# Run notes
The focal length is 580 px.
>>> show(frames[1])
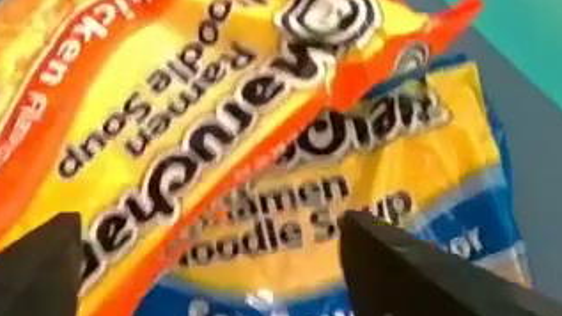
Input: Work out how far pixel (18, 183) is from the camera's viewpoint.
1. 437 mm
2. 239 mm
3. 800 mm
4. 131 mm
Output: 4
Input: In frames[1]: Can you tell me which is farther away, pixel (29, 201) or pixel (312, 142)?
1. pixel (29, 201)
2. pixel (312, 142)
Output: 2
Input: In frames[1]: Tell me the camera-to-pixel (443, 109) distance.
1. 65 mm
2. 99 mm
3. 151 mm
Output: 3
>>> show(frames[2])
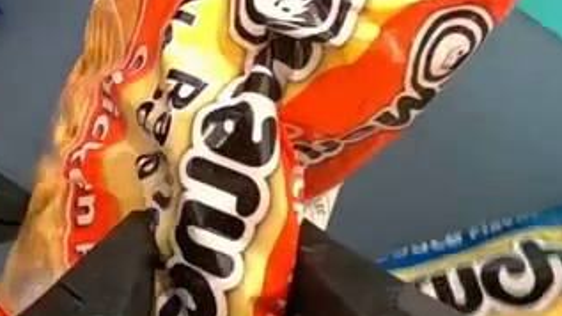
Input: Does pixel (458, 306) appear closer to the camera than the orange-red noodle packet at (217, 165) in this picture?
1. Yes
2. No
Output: 2
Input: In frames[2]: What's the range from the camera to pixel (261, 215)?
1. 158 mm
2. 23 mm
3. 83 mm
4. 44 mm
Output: 3
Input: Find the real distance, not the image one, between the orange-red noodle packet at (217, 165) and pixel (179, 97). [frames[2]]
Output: 13 mm
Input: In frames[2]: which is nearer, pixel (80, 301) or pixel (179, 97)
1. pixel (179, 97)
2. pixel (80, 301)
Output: 2
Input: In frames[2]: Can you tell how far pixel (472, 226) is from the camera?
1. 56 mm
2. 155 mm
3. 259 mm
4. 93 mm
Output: 2
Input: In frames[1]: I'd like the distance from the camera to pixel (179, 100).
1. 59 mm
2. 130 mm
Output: 2
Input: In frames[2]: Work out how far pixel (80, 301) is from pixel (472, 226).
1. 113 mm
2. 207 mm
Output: 1
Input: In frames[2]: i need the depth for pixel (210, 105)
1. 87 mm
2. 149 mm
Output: 1
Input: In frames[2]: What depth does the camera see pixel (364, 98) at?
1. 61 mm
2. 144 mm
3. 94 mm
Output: 3
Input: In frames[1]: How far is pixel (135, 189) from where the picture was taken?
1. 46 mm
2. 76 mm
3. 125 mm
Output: 3
